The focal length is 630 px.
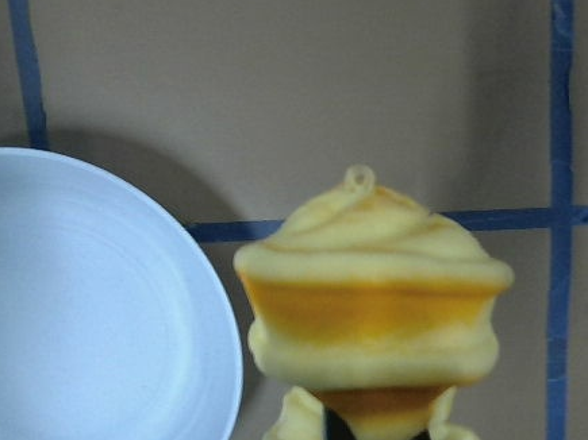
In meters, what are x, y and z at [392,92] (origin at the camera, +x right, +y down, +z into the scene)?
(0.045, -0.058, 0.281)

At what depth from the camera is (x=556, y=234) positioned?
0.957ft

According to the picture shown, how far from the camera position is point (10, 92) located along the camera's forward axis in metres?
0.297

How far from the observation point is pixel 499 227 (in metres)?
0.293

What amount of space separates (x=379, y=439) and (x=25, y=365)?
0.834 feet

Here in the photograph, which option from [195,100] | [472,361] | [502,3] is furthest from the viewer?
[195,100]

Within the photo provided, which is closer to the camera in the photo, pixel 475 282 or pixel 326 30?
pixel 475 282

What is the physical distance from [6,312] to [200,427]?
0.113 m

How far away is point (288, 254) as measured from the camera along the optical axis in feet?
0.418

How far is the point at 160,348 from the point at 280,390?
6.5cm

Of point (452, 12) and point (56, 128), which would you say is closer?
point (452, 12)

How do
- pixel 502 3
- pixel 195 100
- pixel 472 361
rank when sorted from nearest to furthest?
pixel 472 361
pixel 502 3
pixel 195 100

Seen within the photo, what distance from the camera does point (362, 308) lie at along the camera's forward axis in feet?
0.400

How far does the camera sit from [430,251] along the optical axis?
0.418ft

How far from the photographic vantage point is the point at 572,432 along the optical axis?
317 millimetres

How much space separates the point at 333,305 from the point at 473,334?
28 mm

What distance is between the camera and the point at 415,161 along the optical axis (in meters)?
0.288

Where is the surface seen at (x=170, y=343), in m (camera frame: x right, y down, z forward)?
(-0.061, 0.062, 0.319)

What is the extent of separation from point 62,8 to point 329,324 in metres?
0.227

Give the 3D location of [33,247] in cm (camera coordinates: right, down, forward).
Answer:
(-12.7, 1.3, 31.2)

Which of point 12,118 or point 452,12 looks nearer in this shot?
point 452,12

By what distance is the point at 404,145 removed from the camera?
11.29 inches

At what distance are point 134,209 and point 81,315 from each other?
0.213ft
